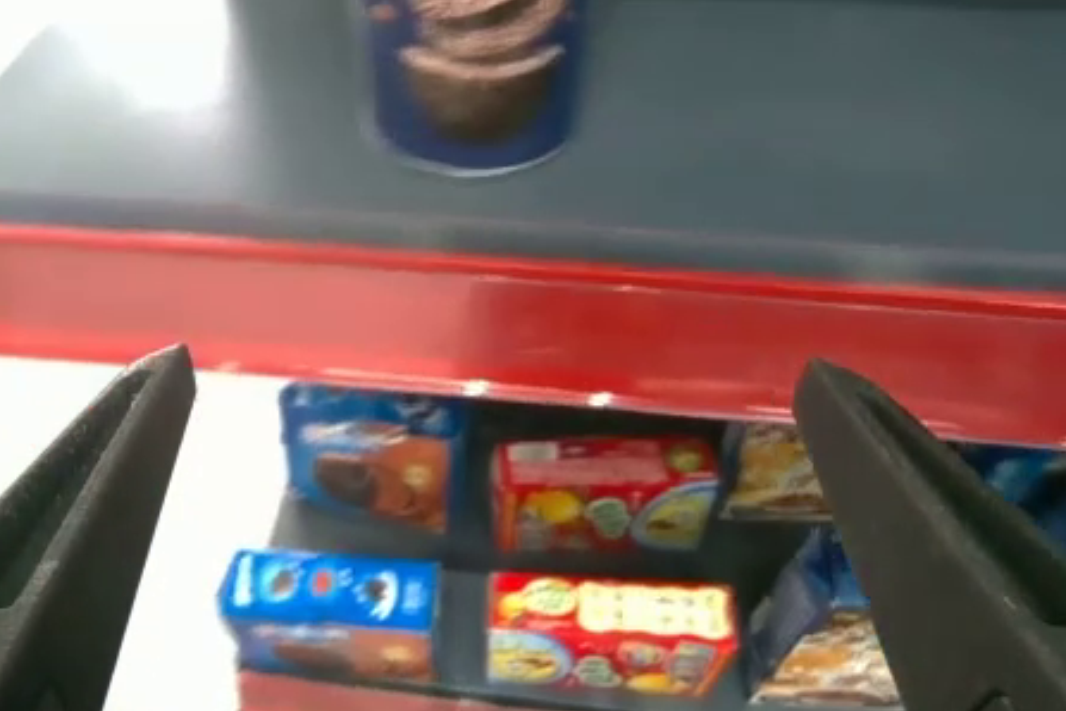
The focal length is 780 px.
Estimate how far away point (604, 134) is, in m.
0.24
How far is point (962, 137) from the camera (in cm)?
23.2
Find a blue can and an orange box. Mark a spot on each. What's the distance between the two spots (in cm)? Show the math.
Blue can: at (470, 44), depth: about 20.2 cm
Orange box: at (640, 638), depth: about 48.0 cm
Difference across the image: about 26.0 cm
Depth difference = 48.0 - 20.2 = 27.8 cm
Straight-line distance = sqrt(difference across the image^2 + depth difference^2) = sqrt(26.0^2 + 27.8^2) = 38.1 cm
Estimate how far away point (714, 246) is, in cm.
20.8
